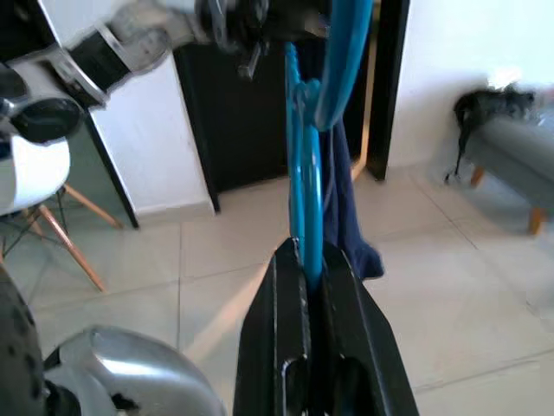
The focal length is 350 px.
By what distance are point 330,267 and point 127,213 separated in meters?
1.434

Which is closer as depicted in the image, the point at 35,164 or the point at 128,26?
the point at 128,26

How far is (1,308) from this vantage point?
0.704 feet

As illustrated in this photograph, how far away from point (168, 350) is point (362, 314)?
0.445m

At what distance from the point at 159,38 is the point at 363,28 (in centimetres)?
37.6

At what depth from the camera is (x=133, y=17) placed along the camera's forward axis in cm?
36.5

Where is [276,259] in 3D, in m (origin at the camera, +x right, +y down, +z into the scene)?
(0.000, 0.013, 0.080)

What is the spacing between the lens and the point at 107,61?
0.379 m

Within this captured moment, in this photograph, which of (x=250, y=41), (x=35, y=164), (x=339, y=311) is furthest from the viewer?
(x=35, y=164)

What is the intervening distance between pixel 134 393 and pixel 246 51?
0.396 m

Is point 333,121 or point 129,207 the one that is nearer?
point 333,121

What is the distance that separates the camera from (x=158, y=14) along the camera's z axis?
0.363 meters

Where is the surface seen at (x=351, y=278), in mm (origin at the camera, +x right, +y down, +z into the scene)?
(16, 17, 77)

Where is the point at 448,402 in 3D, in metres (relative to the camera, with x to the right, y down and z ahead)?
(0.450, 0.520, 0.911)

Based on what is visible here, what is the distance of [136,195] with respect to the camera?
4.404 ft

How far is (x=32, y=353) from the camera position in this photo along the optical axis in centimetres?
23.8

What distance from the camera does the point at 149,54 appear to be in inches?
15.11

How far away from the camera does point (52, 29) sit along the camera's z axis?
101.8 cm

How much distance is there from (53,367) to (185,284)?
0.846 metres

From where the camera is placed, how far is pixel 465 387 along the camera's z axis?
92.9cm

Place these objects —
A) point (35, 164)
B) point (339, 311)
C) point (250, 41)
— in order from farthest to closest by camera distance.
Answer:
point (35, 164)
point (250, 41)
point (339, 311)

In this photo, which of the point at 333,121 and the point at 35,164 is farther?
the point at 35,164

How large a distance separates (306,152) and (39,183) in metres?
1.183
